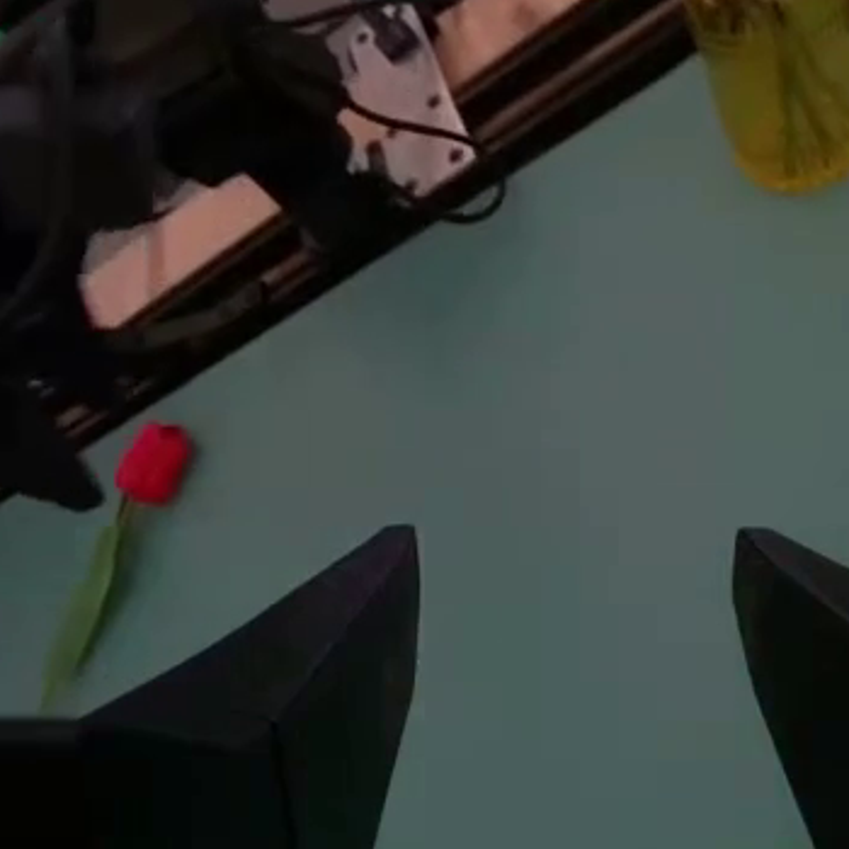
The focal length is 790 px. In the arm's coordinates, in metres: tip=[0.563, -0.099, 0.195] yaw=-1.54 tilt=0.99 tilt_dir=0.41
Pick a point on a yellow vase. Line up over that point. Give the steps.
Yellow vase: pixel (779, 32)
Where the gripper would land: (835, 742)
Offset right in the image ≈ 0.042 m, ignoring height (the point only appears left of the landing spot because of the viewpoint)
Offset up in the image ≈ 0.225 m
Image right, in the arm's axes = (cos(yaw), sin(yaw)) = (cos(-1.54), sin(-1.54)) = (0.031, -1.000)
Image up, in the arm's axes = (-sin(yaw), cos(yaw)) = (1.000, 0.031)
Move = offset right * image right + offset up * image up = 0.042 * (0.031, -1.000) + 0.225 * (1.000, 0.031) = (0.226, -0.035) m
Target = tip + move = (0.563, -0.099) + (0.226, -0.035) = (0.789, -0.134) m
Length of the move = sqrt(0.226^2 + (-0.035)^2) = 0.229 m
Lined up before the move (within 0.02 m)? 0.229 >= 0.02, so no
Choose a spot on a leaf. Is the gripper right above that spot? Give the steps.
Leaf: pixel (90, 602)
Where the gripper would land: (835, 742)
Offset right in the image ≈ -0.369 m
Offset up in the image ≈ 0.094 m
Image right, in the arm's axes = (cos(yaw), sin(yaw)) = (cos(-1.54), sin(-1.54)) = (0.031, -1.000)
Image up, in the arm's axes = (-sin(yaw), cos(yaw)) = (1.000, 0.031)
Move = offset right * image right + offset up * image up = -0.369 * (0.031, -1.000) + 0.094 * (1.000, 0.031) = (0.083, 0.372) m
Target = tip + move = (0.563, -0.099) + (0.083, 0.372) = (0.646, 0.273) m
Length of the move = sqrt(0.083^2 + 0.372^2) = 0.381 m
Lined up (within 0.02 m)? 0.381 >= 0.02, so no
